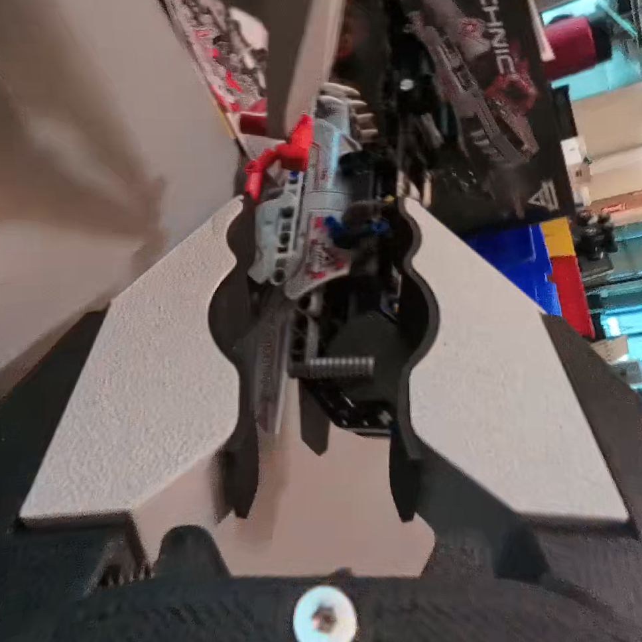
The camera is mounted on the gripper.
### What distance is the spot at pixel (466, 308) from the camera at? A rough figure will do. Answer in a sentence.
The camera sees the spot at pixel (466, 308) at a depth of 9 centimetres.

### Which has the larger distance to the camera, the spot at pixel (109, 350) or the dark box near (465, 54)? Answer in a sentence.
Of the spot at pixel (109, 350) and the dark box near (465, 54), the one with the larger depth is the dark box near (465, 54).

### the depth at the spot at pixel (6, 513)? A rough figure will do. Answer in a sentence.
The spot at pixel (6, 513) has a depth from the camera of 7 centimetres.

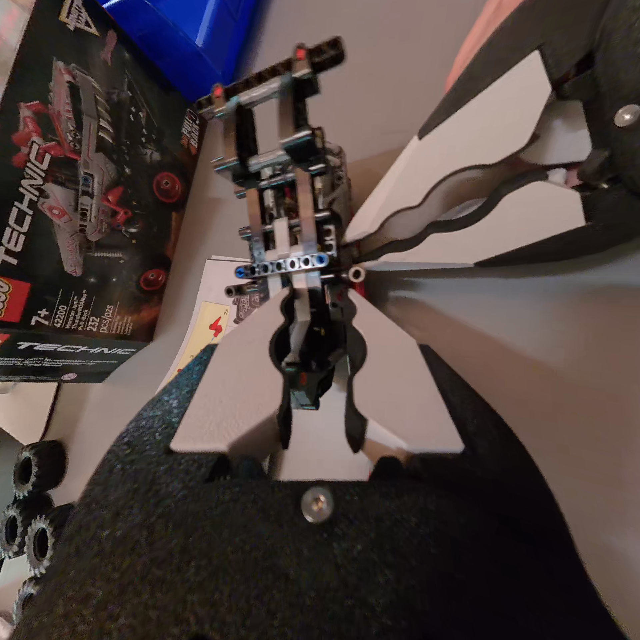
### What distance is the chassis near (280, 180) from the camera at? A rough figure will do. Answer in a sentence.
The camera sees the chassis near (280, 180) at a depth of 15 centimetres.

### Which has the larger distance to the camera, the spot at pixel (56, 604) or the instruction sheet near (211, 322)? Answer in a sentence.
Of the spot at pixel (56, 604) and the instruction sheet near (211, 322), the one with the larger depth is the instruction sheet near (211, 322).

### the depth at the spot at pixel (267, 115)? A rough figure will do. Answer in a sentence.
The spot at pixel (267, 115) has a depth from the camera of 28 centimetres.

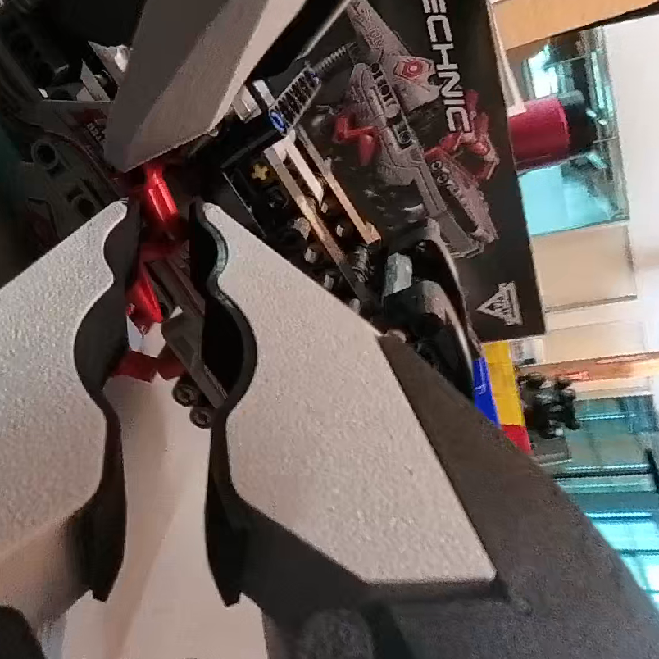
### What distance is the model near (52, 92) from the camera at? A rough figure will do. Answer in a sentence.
The camera sees the model near (52, 92) at a depth of 14 centimetres.

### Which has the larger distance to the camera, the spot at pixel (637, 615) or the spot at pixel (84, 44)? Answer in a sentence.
Of the spot at pixel (637, 615) and the spot at pixel (84, 44), the one with the larger depth is the spot at pixel (84, 44).

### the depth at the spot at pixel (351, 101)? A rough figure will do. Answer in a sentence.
The spot at pixel (351, 101) has a depth from the camera of 37 centimetres.

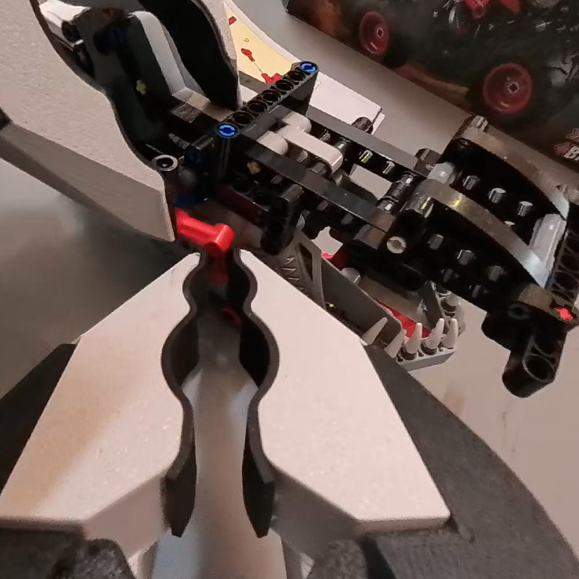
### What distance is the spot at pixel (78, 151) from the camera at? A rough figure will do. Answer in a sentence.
The camera sees the spot at pixel (78, 151) at a depth of 10 centimetres.

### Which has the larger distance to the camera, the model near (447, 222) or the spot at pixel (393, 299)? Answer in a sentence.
Of the model near (447, 222) and the spot at pixel (393, 299), the one with the larger depth is the spot at pixel (393, 299).

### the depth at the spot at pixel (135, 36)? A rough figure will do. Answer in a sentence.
The spot at pixel (135, 36) has a depth from the camera of 14 centimetres.

